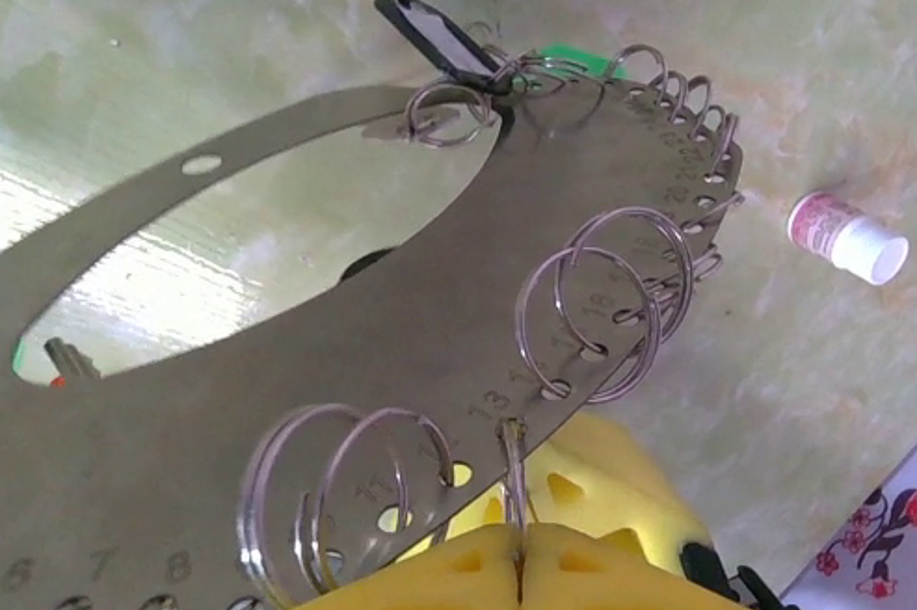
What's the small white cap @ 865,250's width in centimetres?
Just about 3.2 cm.
